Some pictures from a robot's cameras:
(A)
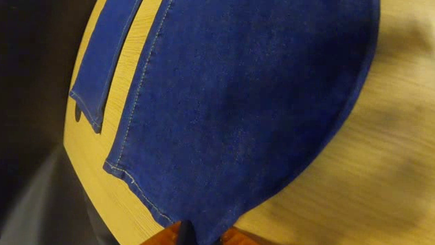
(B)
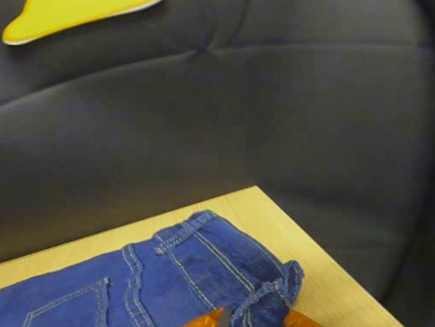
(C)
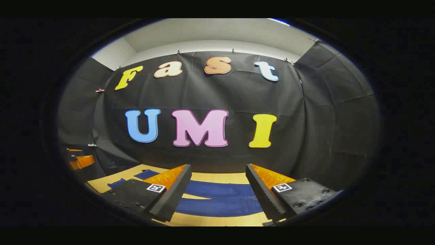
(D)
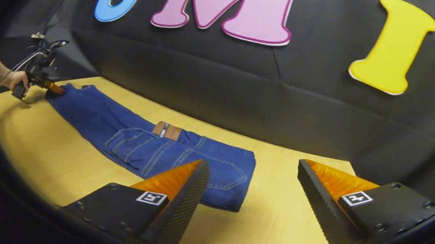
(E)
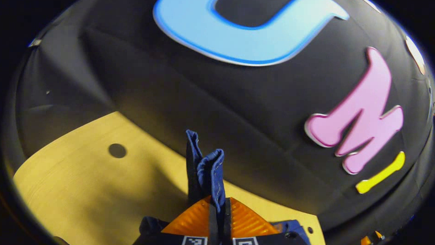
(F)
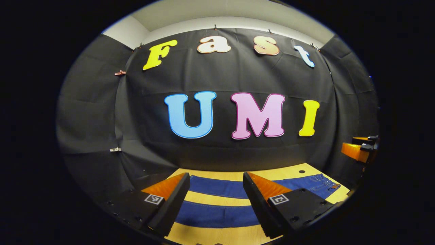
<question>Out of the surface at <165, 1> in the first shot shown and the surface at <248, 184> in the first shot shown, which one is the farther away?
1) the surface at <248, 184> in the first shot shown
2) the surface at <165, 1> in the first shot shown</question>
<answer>2)</answer>
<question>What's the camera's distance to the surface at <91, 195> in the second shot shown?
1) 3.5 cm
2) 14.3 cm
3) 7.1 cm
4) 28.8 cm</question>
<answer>4)</answer>
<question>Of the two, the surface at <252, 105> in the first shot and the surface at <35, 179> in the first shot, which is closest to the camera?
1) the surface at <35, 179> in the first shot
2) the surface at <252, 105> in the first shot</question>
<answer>2)</answer>
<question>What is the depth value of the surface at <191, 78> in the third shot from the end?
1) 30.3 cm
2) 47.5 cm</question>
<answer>2)</answer>
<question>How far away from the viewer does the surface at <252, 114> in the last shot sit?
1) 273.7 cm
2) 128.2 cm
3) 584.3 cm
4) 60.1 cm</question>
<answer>4)</answer>
